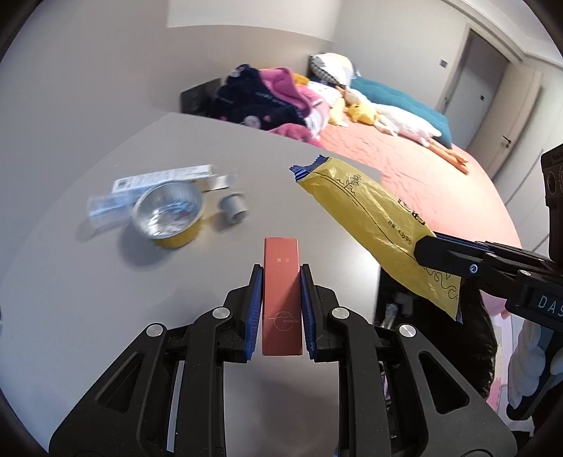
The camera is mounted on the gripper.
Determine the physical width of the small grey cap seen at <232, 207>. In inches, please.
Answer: The small grey cap seen at <232, 207>: about 1.0 in.
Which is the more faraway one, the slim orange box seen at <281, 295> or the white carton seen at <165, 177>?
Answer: The white carton, I'd say.
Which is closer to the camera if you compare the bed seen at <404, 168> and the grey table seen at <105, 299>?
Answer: The closer one is the grey table.
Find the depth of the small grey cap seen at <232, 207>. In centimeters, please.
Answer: Roughly 23.3 cm from the viewpoint.
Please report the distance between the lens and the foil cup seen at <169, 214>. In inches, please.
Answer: 9.4 in.
